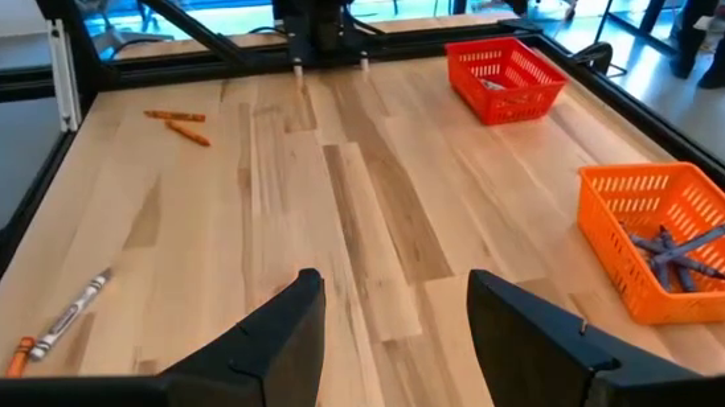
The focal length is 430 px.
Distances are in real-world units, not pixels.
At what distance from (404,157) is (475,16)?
1.637 feet

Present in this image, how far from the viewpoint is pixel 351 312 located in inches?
14.02

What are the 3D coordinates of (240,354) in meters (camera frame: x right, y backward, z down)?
(-0.018, -0.062, 0.022)

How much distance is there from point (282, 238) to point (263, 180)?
0.319 ft

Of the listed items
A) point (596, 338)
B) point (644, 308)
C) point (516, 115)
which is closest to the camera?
point (596, 338)

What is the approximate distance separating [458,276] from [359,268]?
0.293 ft

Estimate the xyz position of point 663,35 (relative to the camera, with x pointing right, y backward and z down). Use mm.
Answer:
(2090, -2971, -1172)

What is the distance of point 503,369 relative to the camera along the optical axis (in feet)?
0.28

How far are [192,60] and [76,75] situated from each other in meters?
0.17

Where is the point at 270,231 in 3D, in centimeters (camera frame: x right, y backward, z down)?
(-9.2, -42.8, 2.8)

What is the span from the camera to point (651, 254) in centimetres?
38.5

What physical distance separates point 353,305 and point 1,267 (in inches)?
13.05

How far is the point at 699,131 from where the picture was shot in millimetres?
2139

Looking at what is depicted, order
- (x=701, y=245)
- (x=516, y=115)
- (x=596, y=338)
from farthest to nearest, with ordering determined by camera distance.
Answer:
(x=516, y=115) → (x=701, y=245) → (x=596, y=338)

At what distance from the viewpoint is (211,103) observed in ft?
2.04

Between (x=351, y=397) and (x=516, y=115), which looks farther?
(x=516, y=115)

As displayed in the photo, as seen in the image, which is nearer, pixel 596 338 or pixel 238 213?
pixel 596 338

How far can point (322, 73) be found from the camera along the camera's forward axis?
69.2 cm

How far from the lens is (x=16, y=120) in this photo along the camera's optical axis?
0.64 m

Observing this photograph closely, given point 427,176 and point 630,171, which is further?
point 427,176

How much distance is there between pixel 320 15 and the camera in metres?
0.65

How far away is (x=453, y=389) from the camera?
1.003 feet

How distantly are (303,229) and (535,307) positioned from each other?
1.179 ft
